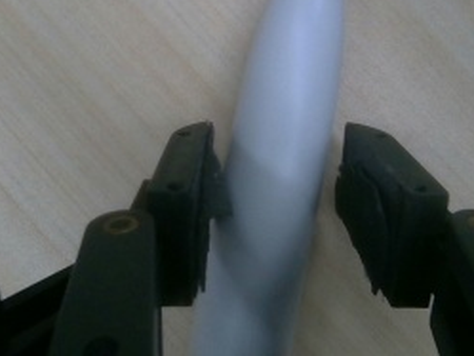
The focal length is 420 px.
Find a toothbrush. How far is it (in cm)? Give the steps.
Position in the image: (246, 303)
Opposite edges: (235, 120), (330, 139)
Apparent size = sqrt((330 - 235)^2 + (139 - 120)^2) = 97 px
Physical size: about 2.2 cm
Distance from the camera = focal length * physical size / apparent size = 420 * 2.2 / 97 = 9.5 cm
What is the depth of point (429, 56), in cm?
12.1
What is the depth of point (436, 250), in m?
0.069
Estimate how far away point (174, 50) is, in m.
0.121
